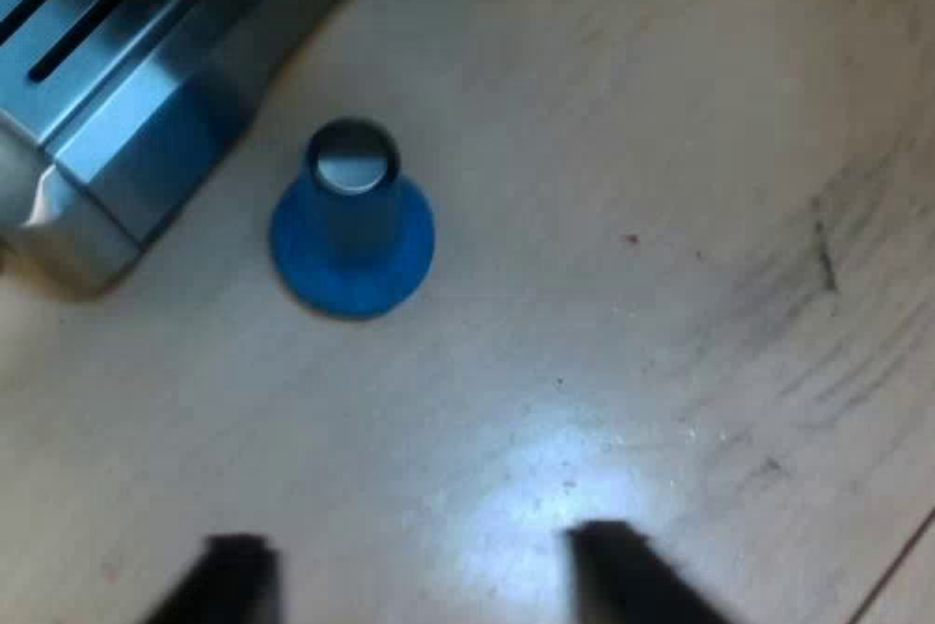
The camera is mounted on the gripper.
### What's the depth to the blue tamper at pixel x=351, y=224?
~30 cm

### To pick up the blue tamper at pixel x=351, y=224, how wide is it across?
~5 cm

